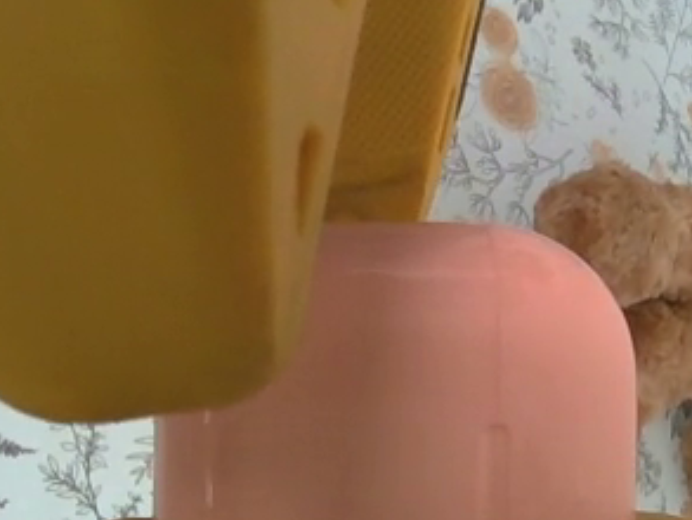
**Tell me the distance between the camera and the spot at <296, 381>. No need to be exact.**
About 80 millimeters.

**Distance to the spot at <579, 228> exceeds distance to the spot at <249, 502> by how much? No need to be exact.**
About 283 millimeters.

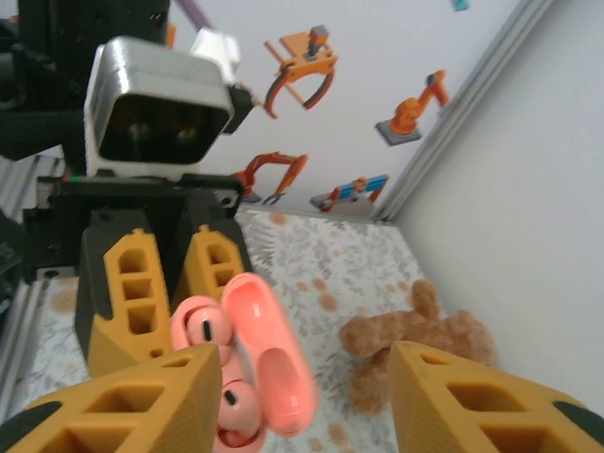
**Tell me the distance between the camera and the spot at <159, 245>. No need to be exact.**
About 188 millimeters.

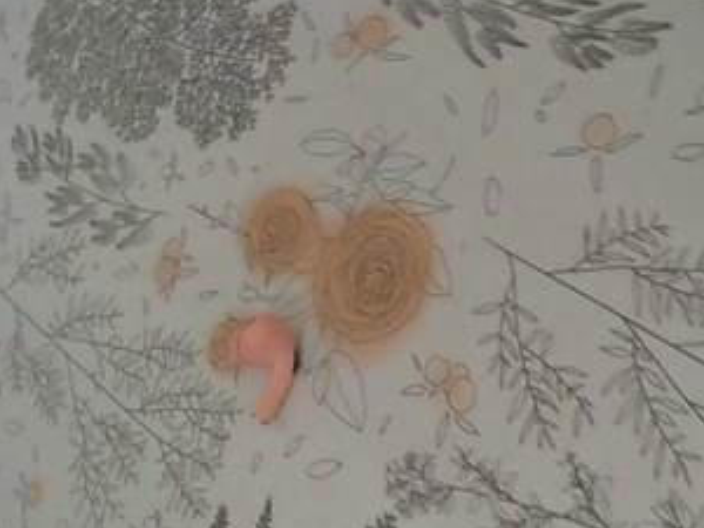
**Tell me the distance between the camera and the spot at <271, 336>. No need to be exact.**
About 278 millimeters.

